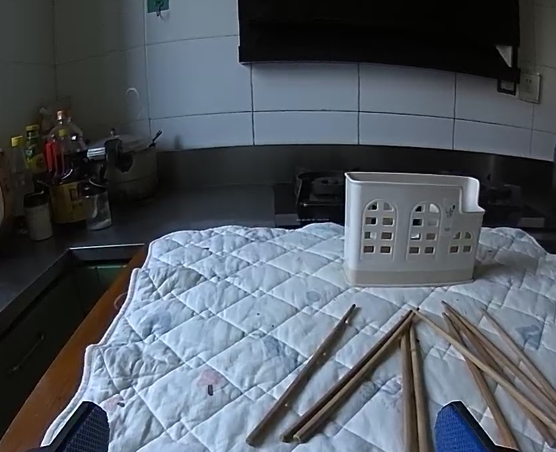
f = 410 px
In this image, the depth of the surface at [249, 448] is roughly 27.4 centimeters.
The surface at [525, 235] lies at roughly 72.9 centimeters from the camera.
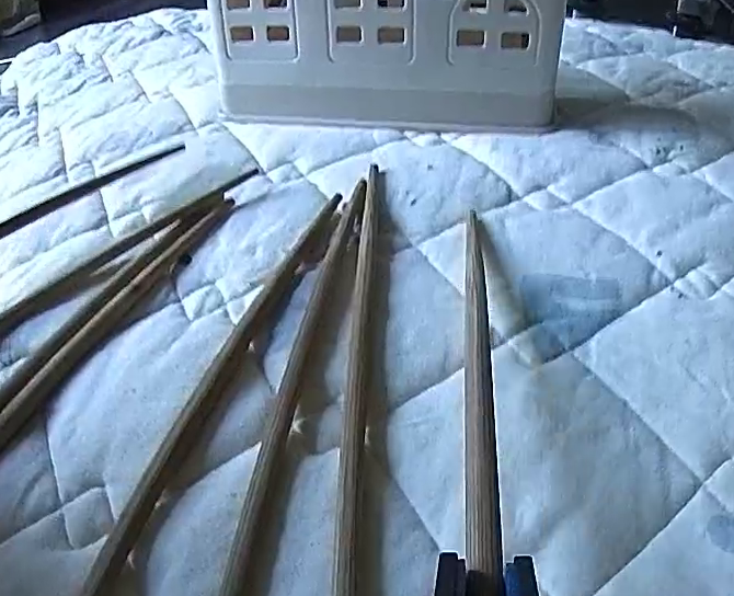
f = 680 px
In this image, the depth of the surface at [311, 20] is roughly 33.0 centimeters.
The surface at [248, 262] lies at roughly 26.7 centimeters from the camera.
